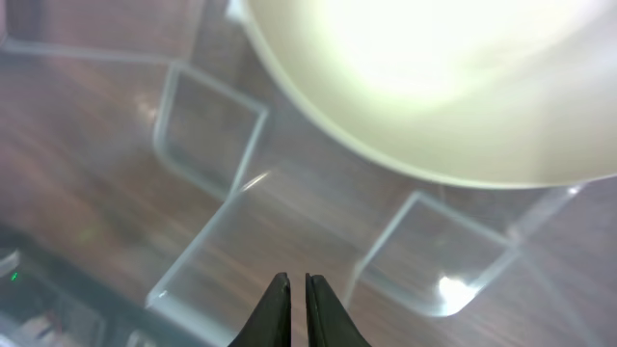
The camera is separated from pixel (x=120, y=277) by 32 centimeters.
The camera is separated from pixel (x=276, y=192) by 22 centimeters.
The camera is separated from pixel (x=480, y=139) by 17 centimeters.
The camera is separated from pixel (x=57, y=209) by 30 centimeters.
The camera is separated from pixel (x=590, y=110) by 15 centimeters.
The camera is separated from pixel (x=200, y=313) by 30 centimeters.
